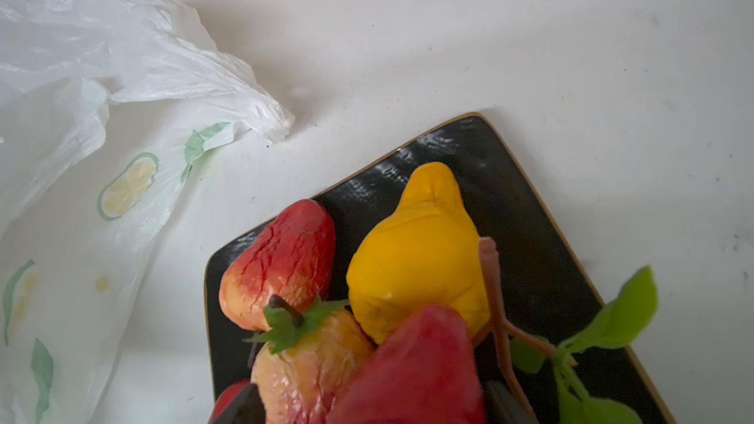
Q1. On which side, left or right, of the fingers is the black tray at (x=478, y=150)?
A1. Right.

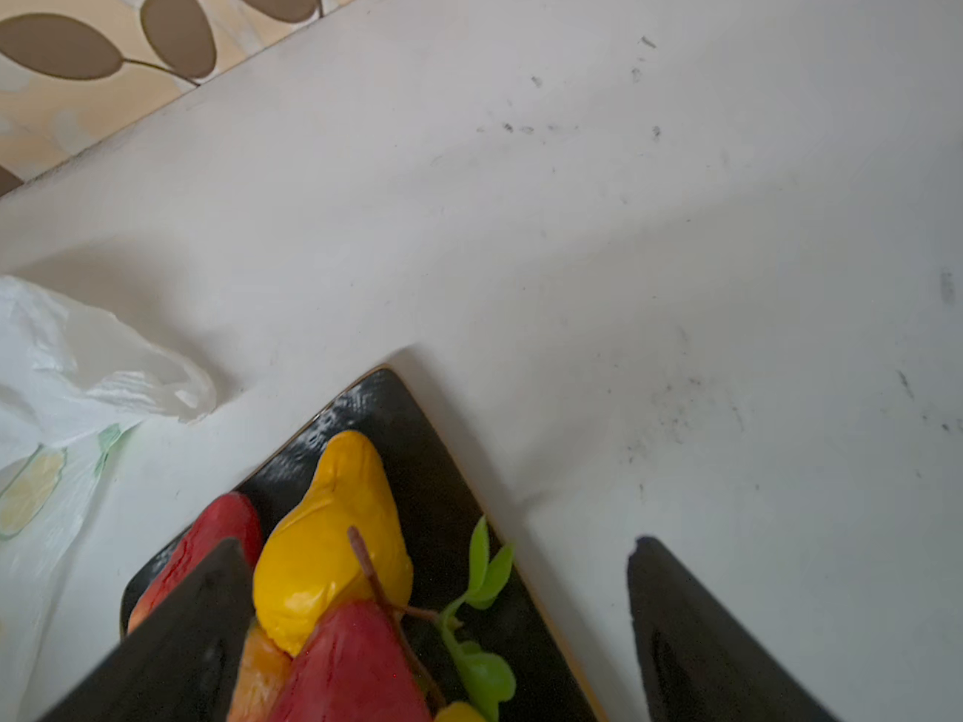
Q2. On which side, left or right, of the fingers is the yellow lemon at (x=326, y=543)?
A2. Left.

